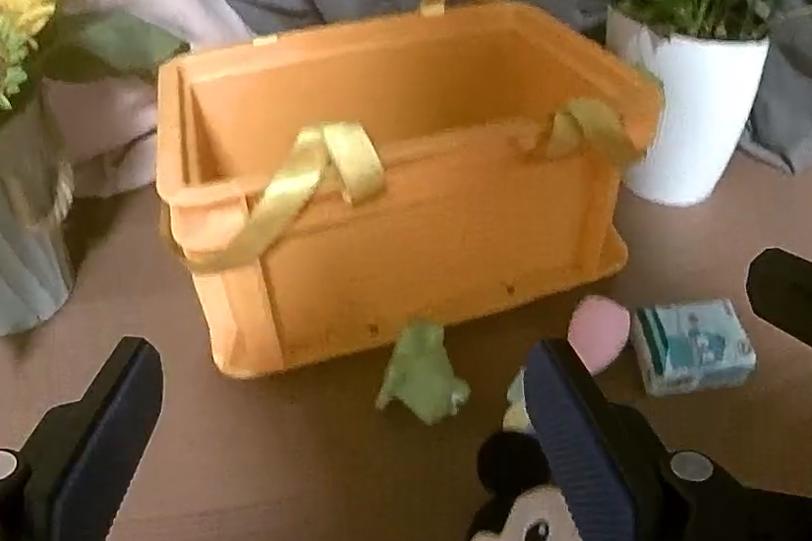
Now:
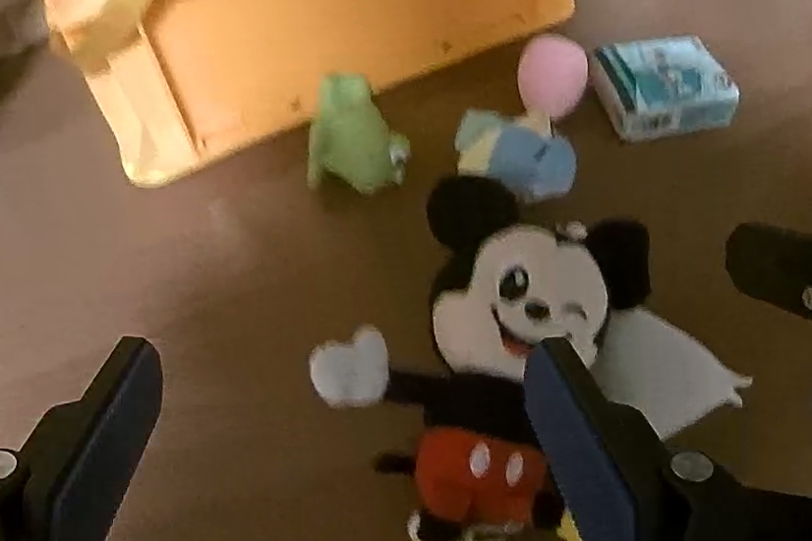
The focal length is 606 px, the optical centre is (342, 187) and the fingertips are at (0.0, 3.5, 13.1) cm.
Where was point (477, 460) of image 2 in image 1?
out of view
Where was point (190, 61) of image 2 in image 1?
[292, 284]
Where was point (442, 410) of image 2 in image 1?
out of view
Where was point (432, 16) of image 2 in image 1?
[503, 264]
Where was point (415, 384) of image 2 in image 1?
out of view
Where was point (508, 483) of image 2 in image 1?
out of view
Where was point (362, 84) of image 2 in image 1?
[438, 332]
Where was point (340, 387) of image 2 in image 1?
out of view
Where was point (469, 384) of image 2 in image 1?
out of view
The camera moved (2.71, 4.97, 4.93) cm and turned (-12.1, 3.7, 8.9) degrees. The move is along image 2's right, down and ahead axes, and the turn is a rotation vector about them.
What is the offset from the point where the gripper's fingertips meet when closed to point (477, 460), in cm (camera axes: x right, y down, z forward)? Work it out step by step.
Same point in image 1: out of view, so can't triangulate
Depth by eye ≈ 16.2 cm
Right of the camera ≈ 4.0 cm
Down from the camera ≈ 8.0 cm
Offset = (right, down, depth) − fingertips = (4.0, 8.0, 16.2) − (0.0, 3.5, 13.1) = (4.0, 4.5, 3.1) cm
Between the fingers? no
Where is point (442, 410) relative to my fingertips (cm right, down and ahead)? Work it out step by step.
Same point in image 1: out of view, so can't triangulate
Depth by eye ≈ 17.8 cm
Right of the camera ≈ 3.1 cm
Down from the camera ≈ 6.9 cm
Offset = (right, down, depth) − fingertips = (3.1, 6.9, 17.8) − (0.0, 3.5, 13.1) = (3.1, 3.4, 4.7) cm
Between the fingers? no
